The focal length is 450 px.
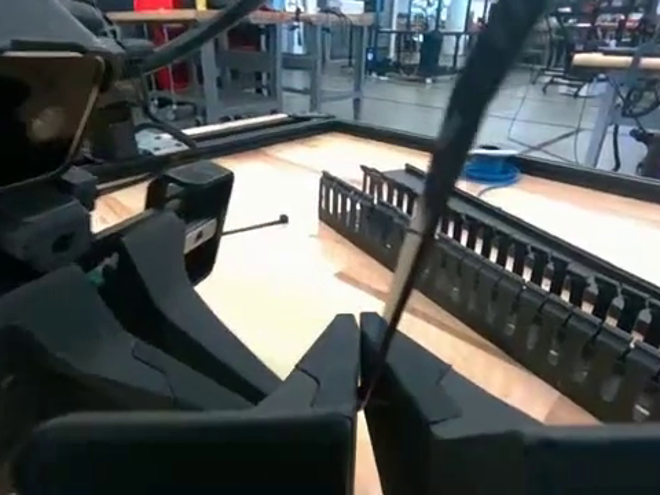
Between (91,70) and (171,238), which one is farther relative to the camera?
(171,238)

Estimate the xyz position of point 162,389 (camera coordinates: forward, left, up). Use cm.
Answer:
(10.5, 4.0, -3.4)

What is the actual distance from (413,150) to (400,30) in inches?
183.19

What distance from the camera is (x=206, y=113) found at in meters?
3.069

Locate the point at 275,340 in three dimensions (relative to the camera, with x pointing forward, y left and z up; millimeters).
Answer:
(266, 33, -56)

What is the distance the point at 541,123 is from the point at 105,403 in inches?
168.79

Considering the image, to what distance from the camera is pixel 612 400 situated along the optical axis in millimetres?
211

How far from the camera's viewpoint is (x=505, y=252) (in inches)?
12.11

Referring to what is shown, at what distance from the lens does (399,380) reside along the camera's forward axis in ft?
0.234

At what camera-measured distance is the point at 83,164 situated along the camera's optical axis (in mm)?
504

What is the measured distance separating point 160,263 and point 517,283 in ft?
0.633

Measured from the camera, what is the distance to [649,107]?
2.351 m

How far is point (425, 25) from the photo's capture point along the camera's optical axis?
15.462ft

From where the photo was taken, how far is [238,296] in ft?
1.009

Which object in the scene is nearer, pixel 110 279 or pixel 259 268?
pixel 110 279

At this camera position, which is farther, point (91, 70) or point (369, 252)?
point (369, 252)

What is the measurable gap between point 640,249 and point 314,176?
33.6cm
